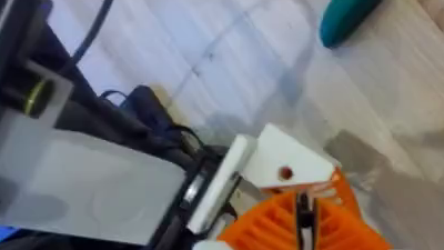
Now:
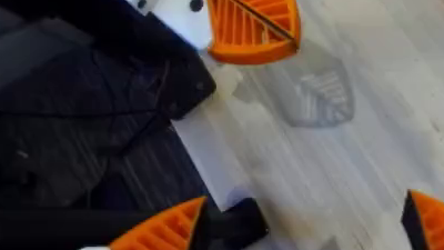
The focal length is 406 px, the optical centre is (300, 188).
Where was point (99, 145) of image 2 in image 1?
hidden
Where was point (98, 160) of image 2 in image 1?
hidden
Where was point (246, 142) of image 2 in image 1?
out of view
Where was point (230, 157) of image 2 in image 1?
out of view
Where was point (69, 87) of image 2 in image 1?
hidden
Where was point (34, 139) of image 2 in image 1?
hidden
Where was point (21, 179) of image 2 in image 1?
hidden
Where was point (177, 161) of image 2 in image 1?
hidden
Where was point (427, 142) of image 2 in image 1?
out of view
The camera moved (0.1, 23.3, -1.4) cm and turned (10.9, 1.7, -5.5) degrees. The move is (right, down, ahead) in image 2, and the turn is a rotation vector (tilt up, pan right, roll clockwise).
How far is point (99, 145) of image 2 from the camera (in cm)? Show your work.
Match in image 1: hidden, so can't triangulate
Depth by eye: about 149.1 cm
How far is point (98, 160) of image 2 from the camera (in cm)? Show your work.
Match in image 1: hidden, so can't triangulate
Depth by eye: about 148.4 cm
